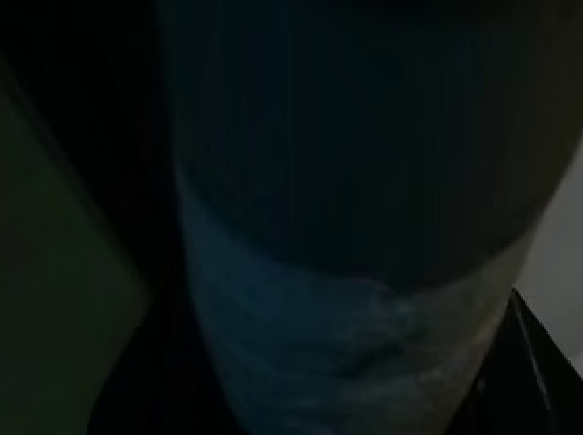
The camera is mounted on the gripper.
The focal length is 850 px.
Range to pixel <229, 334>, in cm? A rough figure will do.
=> 7 centimeters
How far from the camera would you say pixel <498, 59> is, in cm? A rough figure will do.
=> 5 centimeters
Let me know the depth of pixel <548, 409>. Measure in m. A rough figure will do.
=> 0.07 meters
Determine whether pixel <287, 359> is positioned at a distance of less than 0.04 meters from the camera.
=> No
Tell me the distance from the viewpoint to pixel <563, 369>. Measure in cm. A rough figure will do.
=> 8 centimeters
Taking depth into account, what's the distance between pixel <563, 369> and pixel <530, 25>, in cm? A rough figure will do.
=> 4 centimeters
